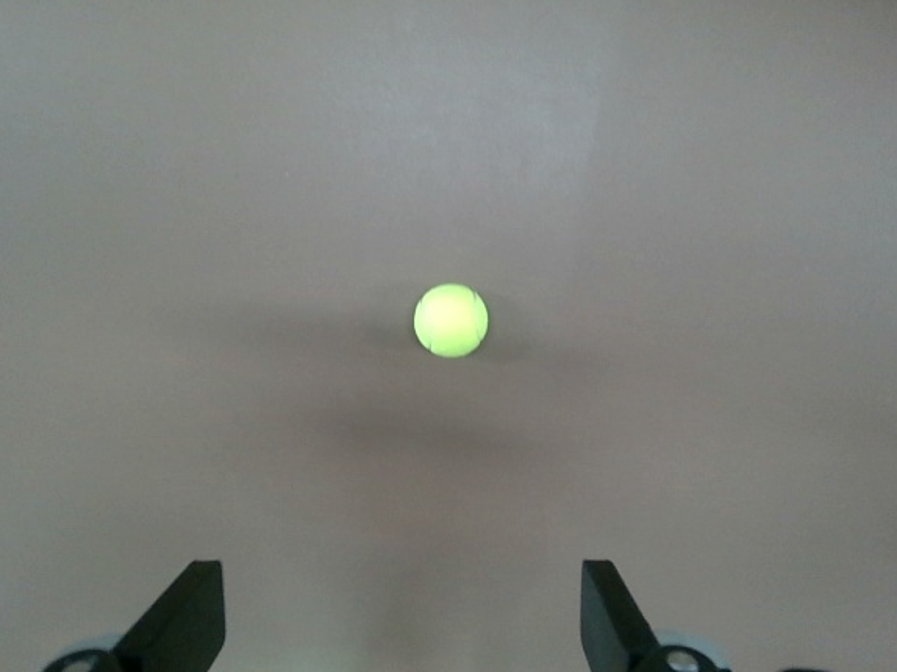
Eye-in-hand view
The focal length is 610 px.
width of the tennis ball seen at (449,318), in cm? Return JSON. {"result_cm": 6}
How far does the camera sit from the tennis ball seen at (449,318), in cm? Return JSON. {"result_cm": 51}
